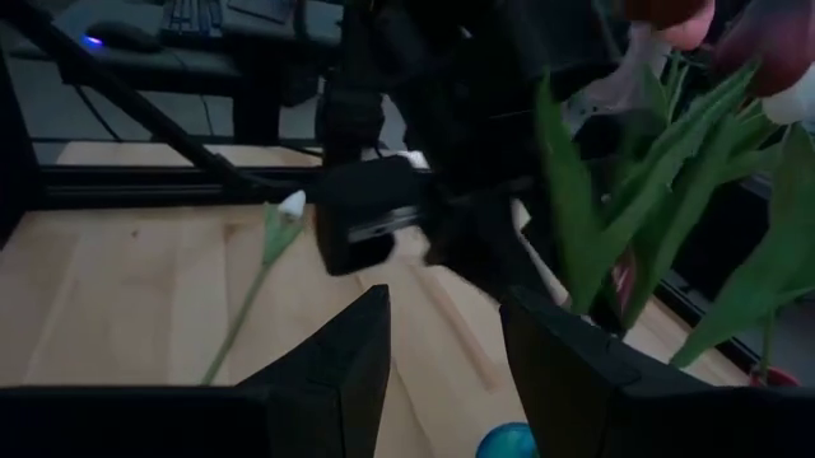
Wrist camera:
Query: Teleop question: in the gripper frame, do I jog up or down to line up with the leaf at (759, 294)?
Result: down
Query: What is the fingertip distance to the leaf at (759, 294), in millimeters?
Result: 156
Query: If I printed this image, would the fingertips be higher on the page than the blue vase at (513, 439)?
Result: yes
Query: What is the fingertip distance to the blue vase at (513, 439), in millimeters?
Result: 173
